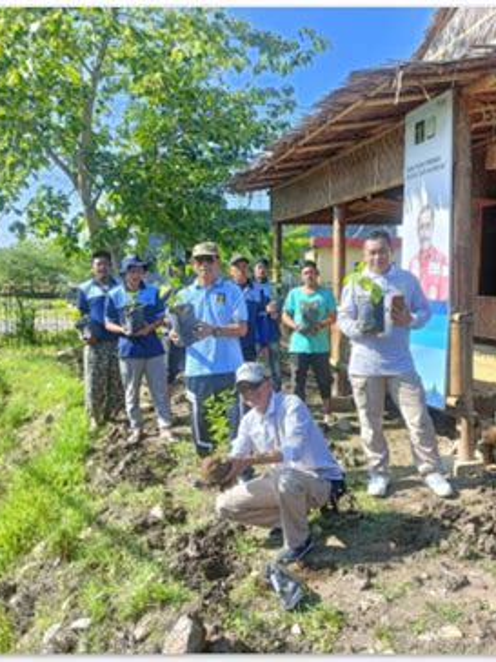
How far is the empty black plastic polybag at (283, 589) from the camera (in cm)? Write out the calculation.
Opposite edges: (271, 562), (297, 608)
Real size ~ 25.6 cm
Size in pixels = sqrt((297 - 271)**2 + (608 - 562)**2) = 53 px
Focal length ~ 620 px
Distance from the camera = focal length * real size / size in pixels = 620 * 25.6 / 53 = 299.5 cm
